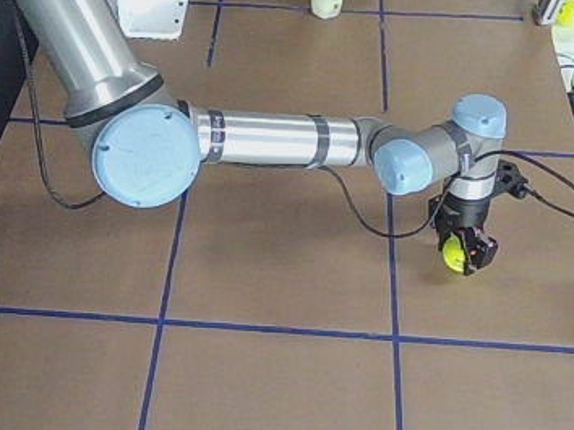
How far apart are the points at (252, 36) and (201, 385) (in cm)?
79.6
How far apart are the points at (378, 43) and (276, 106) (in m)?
0.307
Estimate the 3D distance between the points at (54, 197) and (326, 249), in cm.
53.5
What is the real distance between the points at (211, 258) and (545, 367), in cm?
59.0
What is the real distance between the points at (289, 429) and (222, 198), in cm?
43.0
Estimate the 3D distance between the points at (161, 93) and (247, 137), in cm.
21.1
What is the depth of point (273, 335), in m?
1.008
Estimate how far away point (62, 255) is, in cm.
109.3
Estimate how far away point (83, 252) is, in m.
1.099
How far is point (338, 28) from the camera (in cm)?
142.7
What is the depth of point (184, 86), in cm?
132.5
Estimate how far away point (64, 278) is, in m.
1.067
